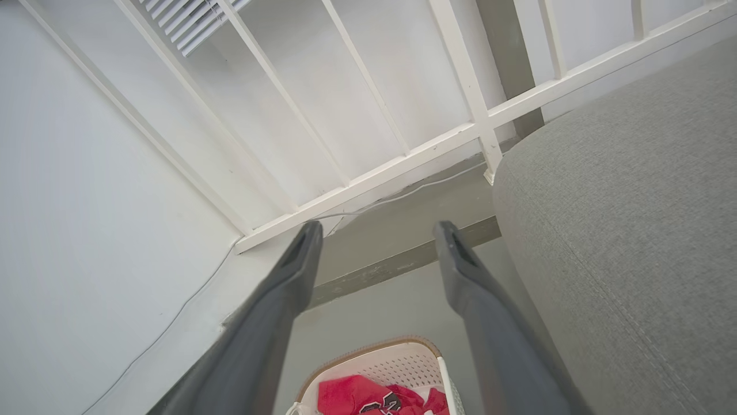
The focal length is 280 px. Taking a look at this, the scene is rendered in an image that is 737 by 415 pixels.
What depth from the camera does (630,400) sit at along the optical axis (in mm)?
184

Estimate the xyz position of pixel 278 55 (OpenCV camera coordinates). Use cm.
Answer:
(-28.1, -47.1, 86.4)

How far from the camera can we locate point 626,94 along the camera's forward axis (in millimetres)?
337

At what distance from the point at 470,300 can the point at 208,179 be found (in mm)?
965

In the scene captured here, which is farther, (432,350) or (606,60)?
(606,60)

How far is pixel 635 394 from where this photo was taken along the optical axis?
18.0cm

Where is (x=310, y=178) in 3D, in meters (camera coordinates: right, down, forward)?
(-0.224, -0.107, 1.076)

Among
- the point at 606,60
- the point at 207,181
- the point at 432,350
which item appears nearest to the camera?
the point at 432,350

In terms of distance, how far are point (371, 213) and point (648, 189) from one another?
81.1 centimetres

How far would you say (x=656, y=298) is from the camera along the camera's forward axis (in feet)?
0.615

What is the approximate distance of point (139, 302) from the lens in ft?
2.651

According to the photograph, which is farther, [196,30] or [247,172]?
[247,172]

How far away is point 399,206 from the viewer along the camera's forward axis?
94.8 cm

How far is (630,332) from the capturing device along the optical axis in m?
0.194

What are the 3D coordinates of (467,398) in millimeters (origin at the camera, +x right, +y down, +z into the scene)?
(172, 333, 484)

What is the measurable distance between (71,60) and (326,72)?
0.660 metres

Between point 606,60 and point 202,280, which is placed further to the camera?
point 202,280

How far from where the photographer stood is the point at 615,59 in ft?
1.989

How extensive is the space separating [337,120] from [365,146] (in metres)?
0.132

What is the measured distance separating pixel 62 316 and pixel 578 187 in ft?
3.793

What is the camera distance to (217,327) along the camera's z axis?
0.944 meters

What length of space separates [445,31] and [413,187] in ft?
1.637

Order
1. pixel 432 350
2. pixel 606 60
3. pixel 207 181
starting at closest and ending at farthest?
1. pixel 432 350
2. pixel 606 60
3. pixel 207 181
